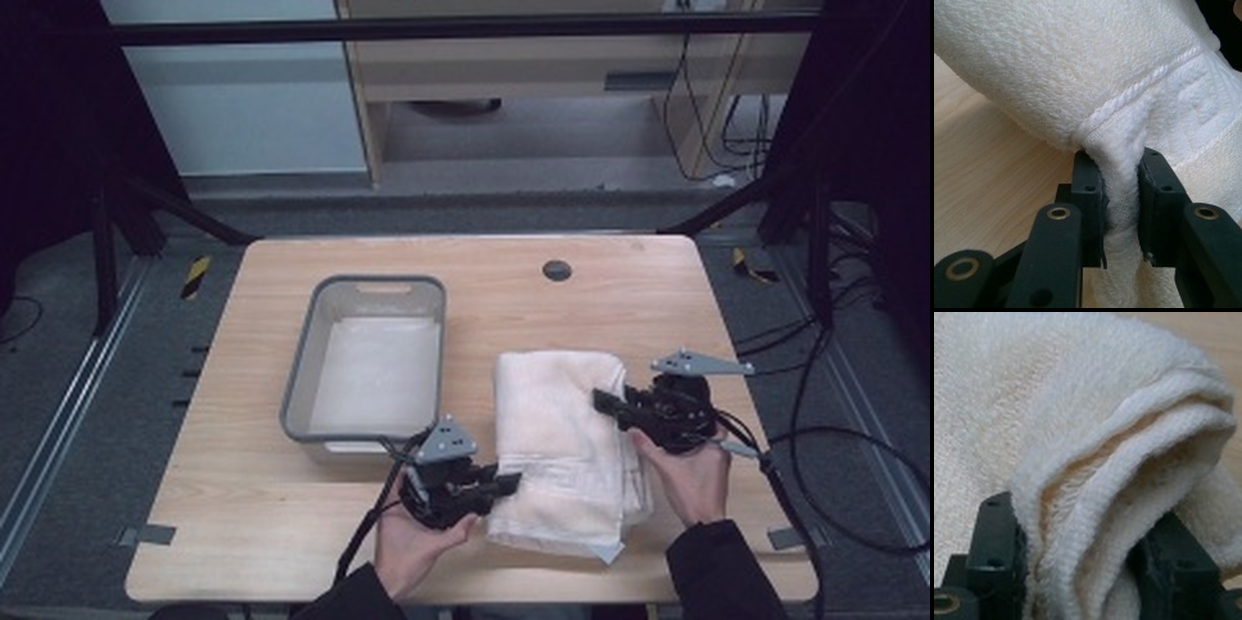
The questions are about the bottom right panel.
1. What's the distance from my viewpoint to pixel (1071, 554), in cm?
7.3cm.
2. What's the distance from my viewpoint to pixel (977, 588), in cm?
7.1cm.
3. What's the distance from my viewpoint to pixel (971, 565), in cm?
7.1cm.
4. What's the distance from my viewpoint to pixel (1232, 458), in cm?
25.9cm.
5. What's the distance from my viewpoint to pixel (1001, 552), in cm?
7.5cm.
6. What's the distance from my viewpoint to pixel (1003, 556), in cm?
7.4cm.
